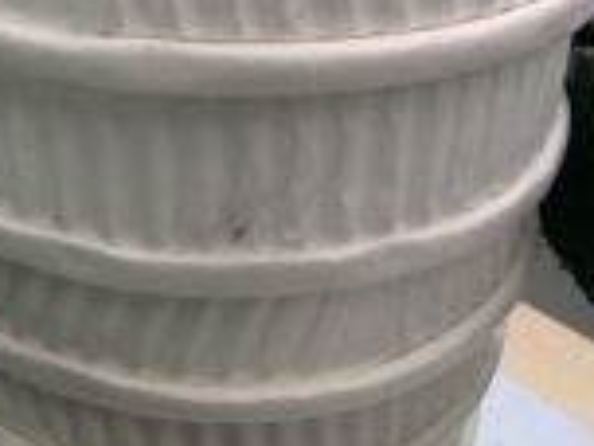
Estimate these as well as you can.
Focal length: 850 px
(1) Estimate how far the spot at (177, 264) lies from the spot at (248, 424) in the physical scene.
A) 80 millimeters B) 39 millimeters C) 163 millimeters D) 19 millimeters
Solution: D)
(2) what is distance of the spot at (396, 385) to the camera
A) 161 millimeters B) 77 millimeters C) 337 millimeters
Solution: B)
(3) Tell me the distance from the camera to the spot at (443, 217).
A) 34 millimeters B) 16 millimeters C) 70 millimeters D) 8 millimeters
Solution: C)
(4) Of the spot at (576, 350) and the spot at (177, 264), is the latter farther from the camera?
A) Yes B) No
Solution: B)
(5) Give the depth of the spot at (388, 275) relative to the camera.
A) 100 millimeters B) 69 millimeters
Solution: B)
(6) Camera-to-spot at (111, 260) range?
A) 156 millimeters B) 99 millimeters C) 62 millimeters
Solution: C)
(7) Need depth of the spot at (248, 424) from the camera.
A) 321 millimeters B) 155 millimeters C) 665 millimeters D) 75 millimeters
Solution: D)
